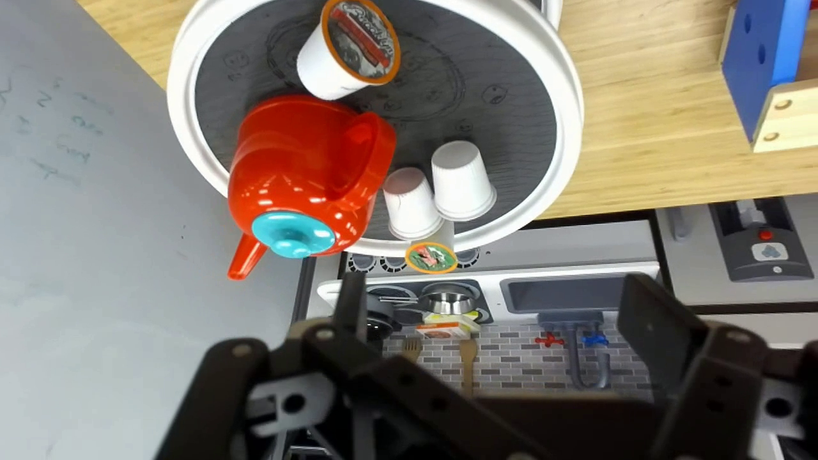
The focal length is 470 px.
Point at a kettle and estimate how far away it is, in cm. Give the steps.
Pixel: (300, 172)
Opposite edges: (229, 178), (372, 209)
Span in the image = √((372 − 229)² + (209 − 178)²) = 146 px
True span ≈ 9.6 cm
Distance from the camera = focal length × true span ÷ span in the image = 470 × 9.6 ÷ 146 = 30.9 cm
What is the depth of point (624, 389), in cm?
100.4
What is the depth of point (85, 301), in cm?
89.0
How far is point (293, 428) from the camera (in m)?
0.12
